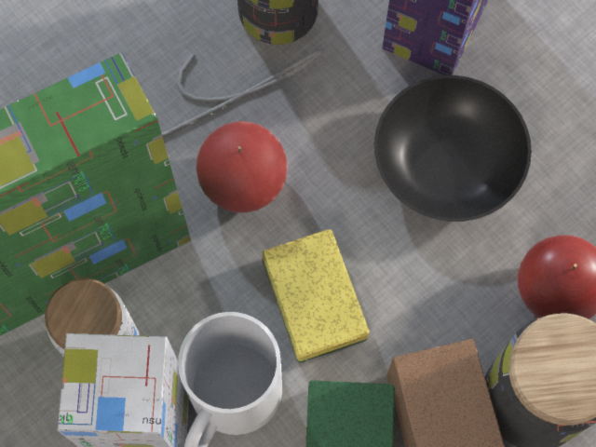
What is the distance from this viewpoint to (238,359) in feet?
3.394

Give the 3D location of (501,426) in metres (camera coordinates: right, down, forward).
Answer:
(0.164, 0.163, 0.986)

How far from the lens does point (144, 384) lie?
2.744 ft

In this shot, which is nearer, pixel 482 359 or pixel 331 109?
pixel 482 359

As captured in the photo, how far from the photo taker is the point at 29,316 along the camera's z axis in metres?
1.035

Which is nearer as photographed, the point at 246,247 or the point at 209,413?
the point at 209,413

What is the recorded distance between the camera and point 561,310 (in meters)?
0.996

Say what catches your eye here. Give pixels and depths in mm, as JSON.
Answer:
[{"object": "jar", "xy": [546, 382], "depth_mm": 897}, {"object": "box", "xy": [122, 392], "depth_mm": 835}]

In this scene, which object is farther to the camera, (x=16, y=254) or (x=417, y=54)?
(x=417, y=54)

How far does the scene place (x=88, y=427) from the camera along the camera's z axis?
0.827 m

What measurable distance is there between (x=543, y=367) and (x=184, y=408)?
0.955 ft

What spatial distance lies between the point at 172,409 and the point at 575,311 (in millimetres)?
337

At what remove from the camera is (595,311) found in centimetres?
100.5

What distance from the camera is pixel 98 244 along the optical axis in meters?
0.965

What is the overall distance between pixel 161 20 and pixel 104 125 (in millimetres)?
353

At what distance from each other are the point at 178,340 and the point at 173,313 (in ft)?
0.079

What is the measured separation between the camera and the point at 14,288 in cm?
95.9

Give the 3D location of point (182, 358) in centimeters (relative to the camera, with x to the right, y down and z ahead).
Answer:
(-8.7, 10.3, 93.0)
